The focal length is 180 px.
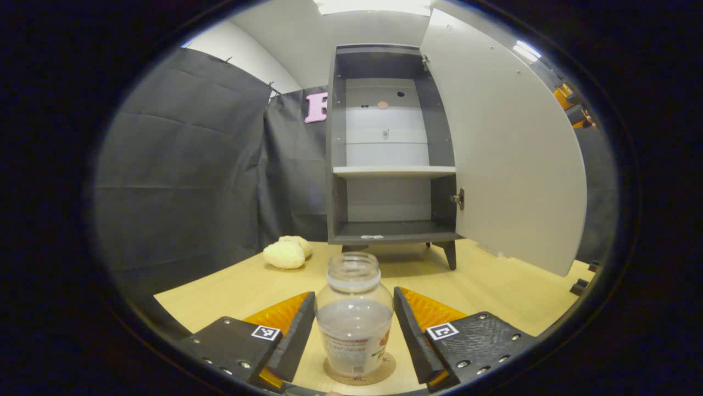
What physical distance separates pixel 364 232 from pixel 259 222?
0.896 metres

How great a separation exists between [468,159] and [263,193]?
1.190 metres

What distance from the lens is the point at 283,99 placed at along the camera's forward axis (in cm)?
125.2

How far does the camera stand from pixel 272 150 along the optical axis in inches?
45.11

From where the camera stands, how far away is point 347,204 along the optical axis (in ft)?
2.422

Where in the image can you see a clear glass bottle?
[355,317]

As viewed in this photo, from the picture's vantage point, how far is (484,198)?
1.009ft

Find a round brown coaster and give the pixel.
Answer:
(384, 370)

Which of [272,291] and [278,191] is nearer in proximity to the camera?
[272,291]

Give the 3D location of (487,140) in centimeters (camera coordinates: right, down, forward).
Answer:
(29.3, -14.6, 27.3)

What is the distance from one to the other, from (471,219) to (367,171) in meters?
0.307

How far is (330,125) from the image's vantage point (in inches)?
17.90

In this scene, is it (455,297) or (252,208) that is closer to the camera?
(455,297)

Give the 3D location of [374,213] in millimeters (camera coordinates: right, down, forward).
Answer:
(102, 65, 744)

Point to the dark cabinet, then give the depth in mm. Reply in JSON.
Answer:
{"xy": [335, 165], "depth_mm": 515}

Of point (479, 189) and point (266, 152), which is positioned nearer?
point (479, 189)

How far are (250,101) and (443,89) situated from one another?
1.355 meters

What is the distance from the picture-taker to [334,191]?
0.484 meters

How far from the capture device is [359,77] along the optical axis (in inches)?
29.33

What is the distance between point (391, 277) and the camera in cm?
46.7
